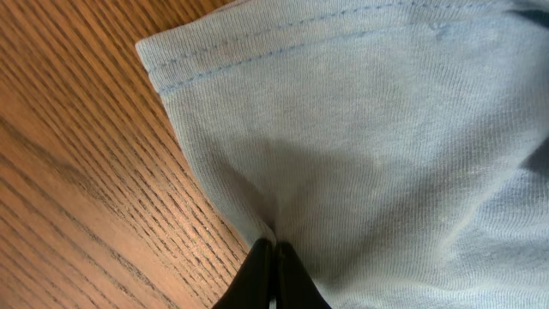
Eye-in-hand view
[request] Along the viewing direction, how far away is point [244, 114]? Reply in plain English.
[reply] Measured from the camera, point [244, 114] is 8.5 cm away.
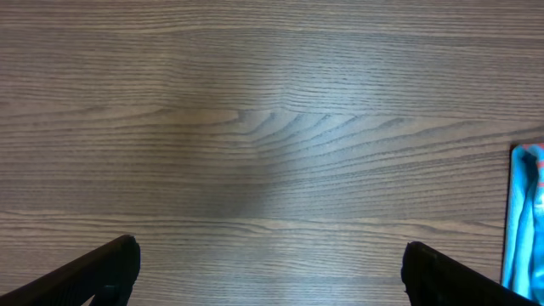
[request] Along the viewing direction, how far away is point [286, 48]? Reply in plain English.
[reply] Measured from the camera, point [286, 48] is 30.3 cm away.
